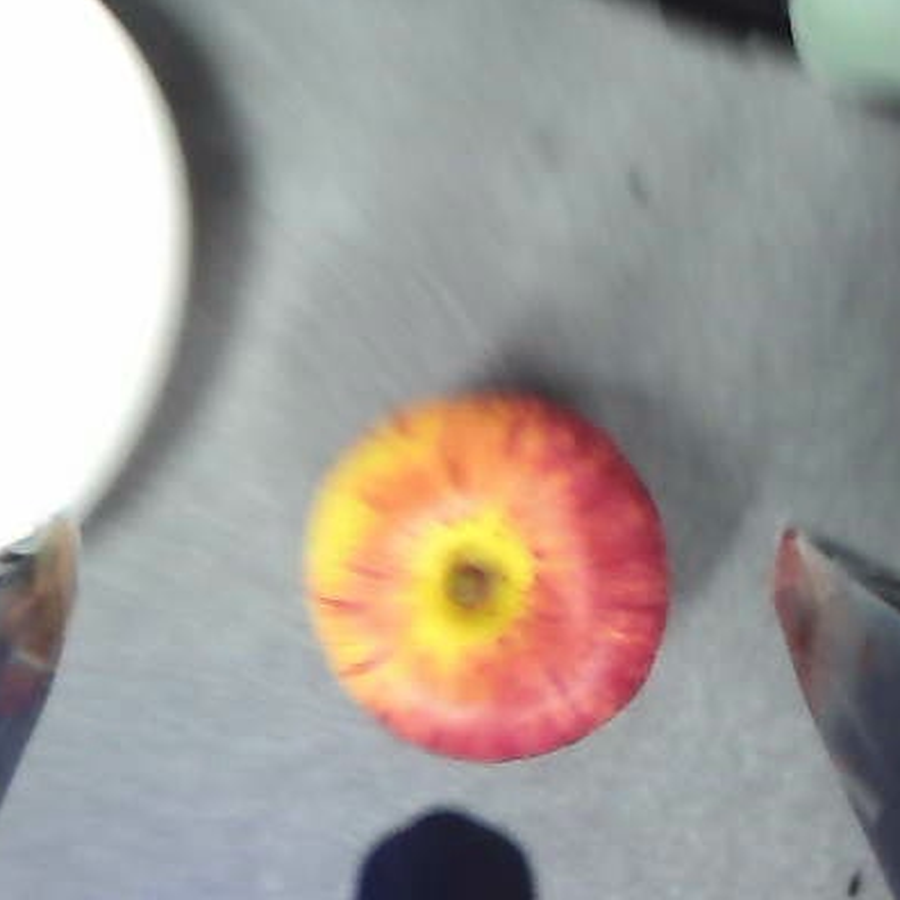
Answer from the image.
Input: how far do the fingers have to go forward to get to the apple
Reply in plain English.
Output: Approx. 4.6 centimeters.
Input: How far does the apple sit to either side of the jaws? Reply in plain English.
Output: Probably 1.1 centimeters right.
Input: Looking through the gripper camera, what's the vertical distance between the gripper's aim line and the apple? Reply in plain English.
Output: Just 3.3 centimeters down.
